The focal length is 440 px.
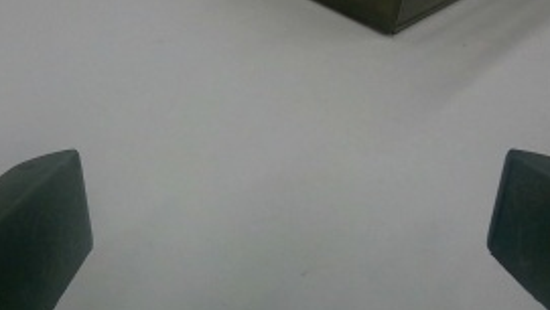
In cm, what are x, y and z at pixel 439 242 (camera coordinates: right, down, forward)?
(5.5, 2.9, 14.8)

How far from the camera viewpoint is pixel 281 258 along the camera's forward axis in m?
0.140

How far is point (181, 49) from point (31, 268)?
0.579 feet

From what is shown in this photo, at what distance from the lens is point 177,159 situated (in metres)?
0.171

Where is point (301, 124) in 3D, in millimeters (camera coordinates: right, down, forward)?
(11, -13, 190)

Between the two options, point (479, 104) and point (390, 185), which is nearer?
point (390, 185)

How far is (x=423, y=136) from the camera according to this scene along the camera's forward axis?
0.615 feet

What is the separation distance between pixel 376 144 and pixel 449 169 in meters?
0.030

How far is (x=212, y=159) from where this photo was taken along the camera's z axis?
6.78 inches

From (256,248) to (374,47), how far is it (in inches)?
5.62

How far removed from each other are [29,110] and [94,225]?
0.253ft

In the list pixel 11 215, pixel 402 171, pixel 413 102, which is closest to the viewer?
pixel 11 215

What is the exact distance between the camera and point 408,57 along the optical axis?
0.233 meters

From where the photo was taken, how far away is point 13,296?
0.066m

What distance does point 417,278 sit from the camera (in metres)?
0.137

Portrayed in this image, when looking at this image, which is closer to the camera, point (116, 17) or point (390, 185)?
point (390, 185)

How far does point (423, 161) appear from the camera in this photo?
0.177 m

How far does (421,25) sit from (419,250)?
0.523 feet

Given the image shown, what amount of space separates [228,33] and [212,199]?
121 millimetres

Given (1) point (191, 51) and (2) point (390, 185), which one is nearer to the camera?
(2) point (390, 185)

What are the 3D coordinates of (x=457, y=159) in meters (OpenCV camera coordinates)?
(0.073, 0.002, 0.179)

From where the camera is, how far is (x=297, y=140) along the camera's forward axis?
182mm

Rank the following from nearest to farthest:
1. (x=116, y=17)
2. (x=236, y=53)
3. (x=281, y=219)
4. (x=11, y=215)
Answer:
(x=11, y=215)
(x=281, y=219)
(x=236, y=53)
(x=116, y=17)
